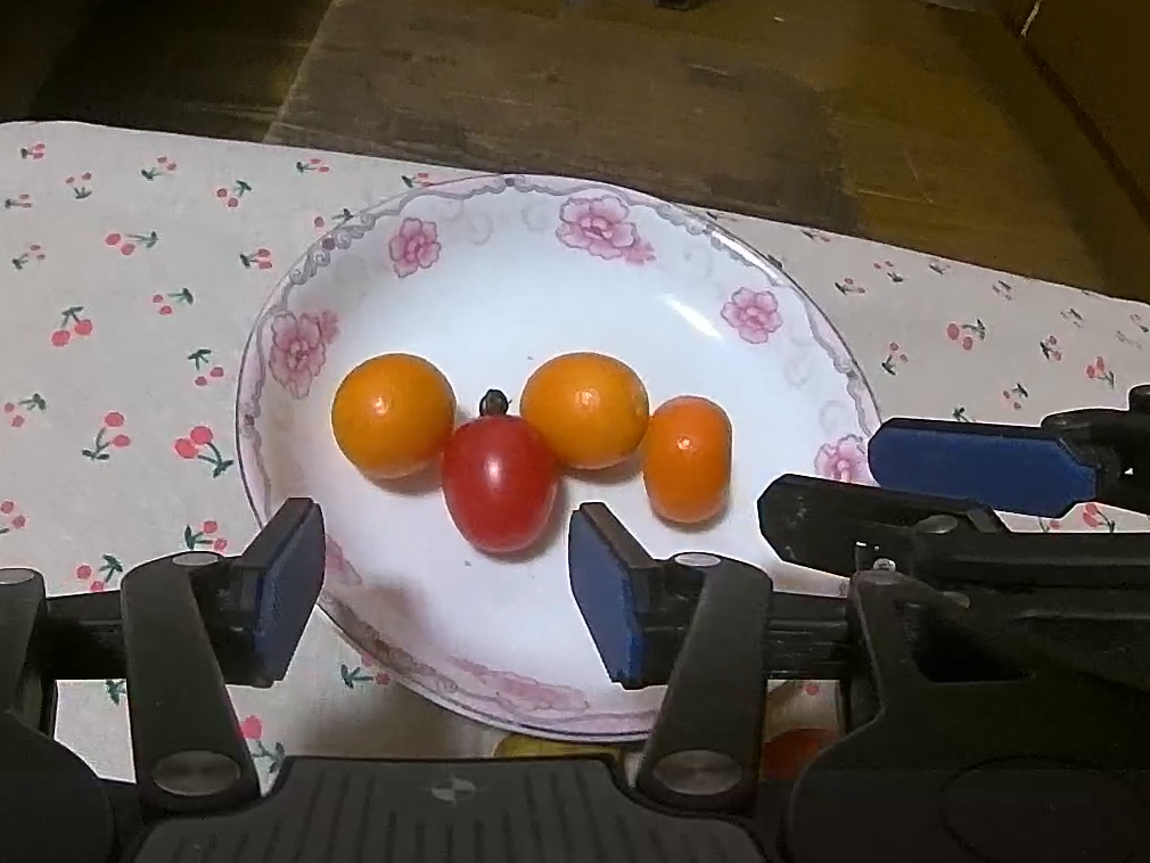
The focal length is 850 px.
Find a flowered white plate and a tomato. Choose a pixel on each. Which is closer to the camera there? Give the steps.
Flowered white plate: pixel (483, 274), depth ~ 28.2 cm
Tomato: pixel (501, 481), depth ~ 21.1 cm
Compare the depths: 21.1 < 28.2
Closer to the camera: tomato
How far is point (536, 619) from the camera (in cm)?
21.3
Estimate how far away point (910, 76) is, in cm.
98.6
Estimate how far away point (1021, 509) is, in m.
0.150
